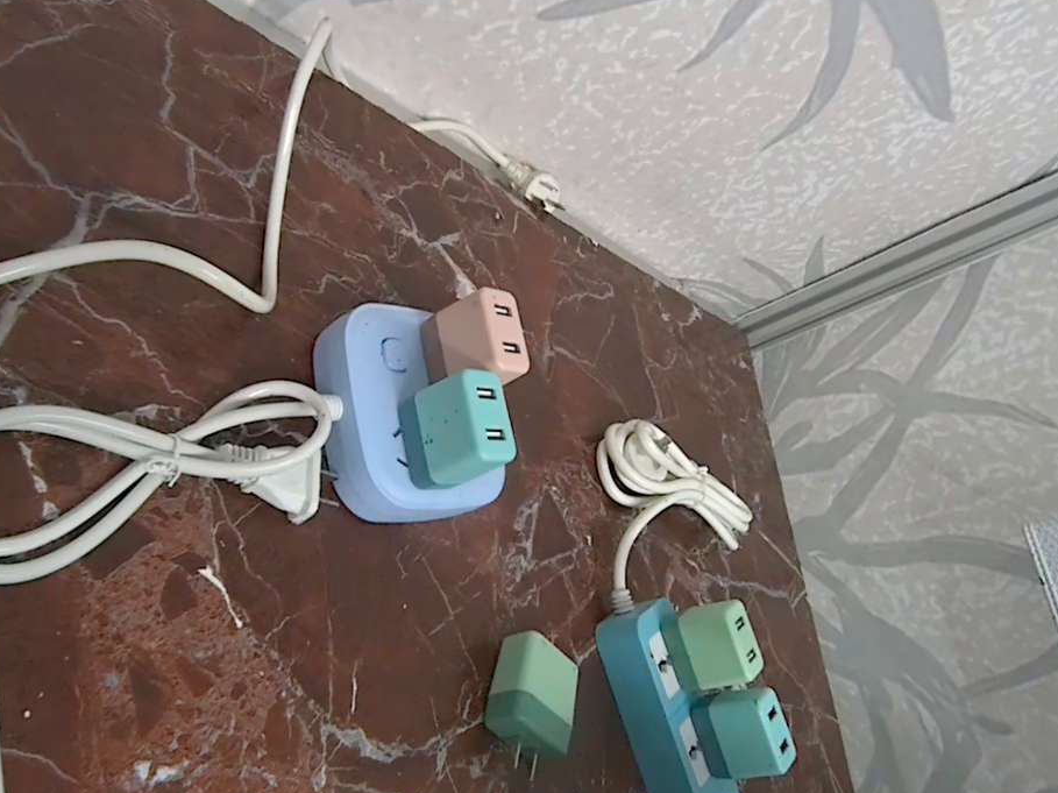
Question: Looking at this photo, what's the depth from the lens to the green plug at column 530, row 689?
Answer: 38.4 cm

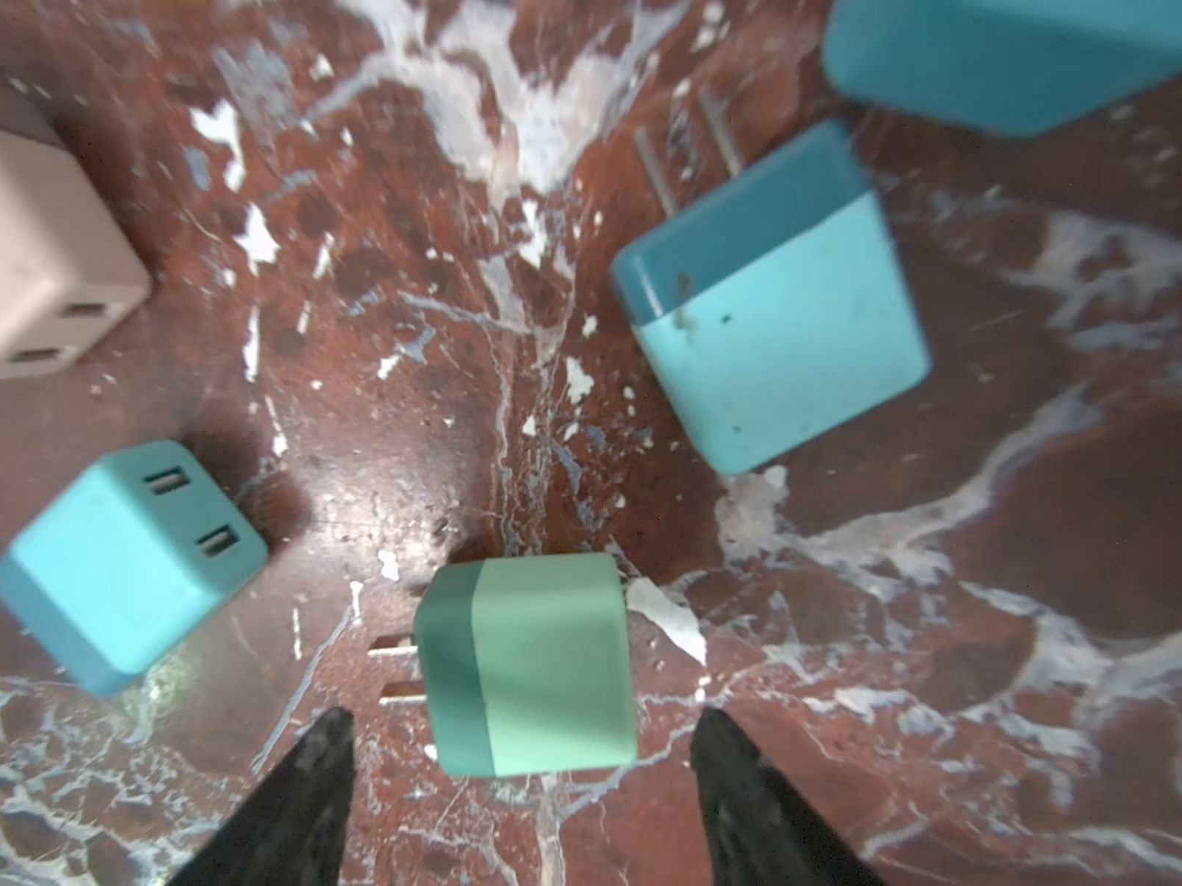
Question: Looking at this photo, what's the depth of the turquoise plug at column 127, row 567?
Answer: 11.3 cm

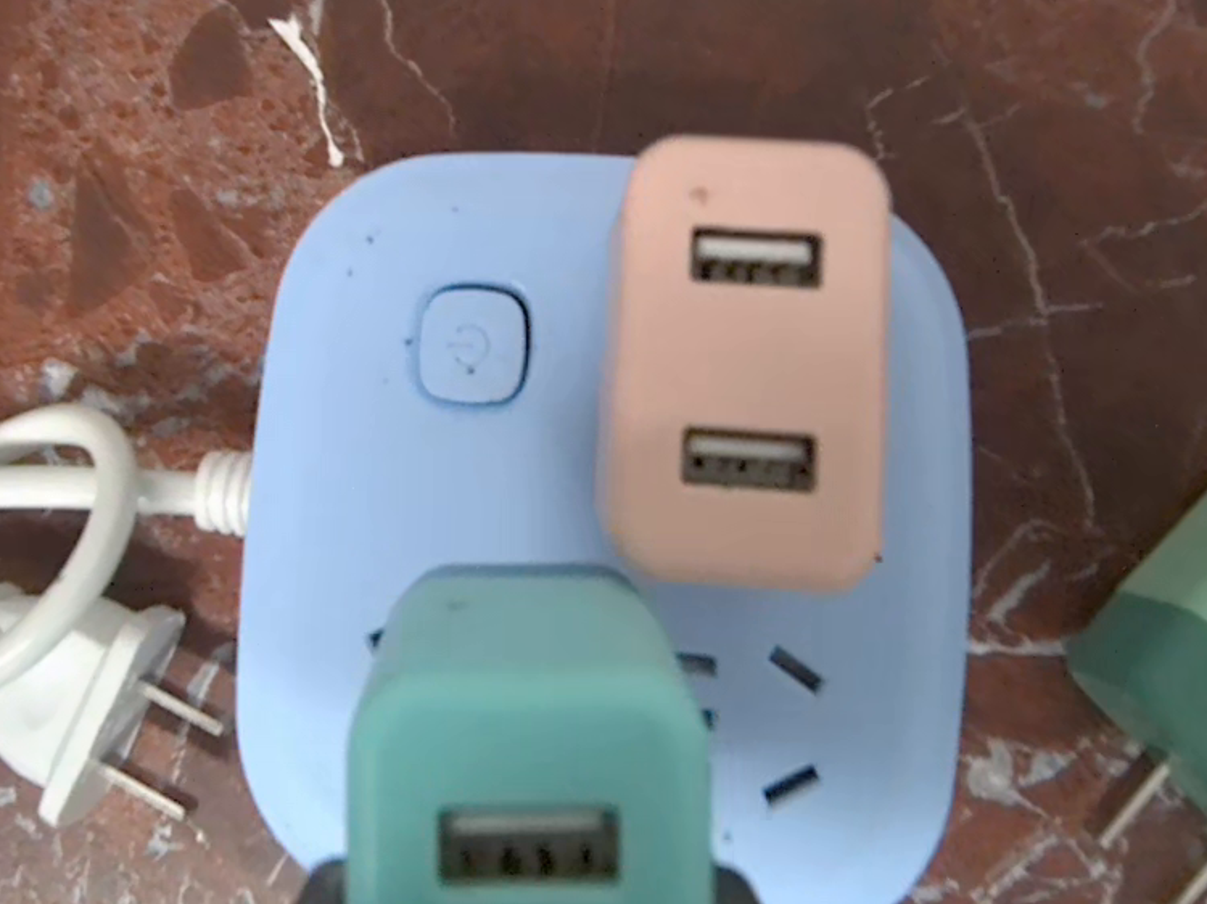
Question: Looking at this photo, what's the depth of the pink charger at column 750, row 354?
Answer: 10.4 cm

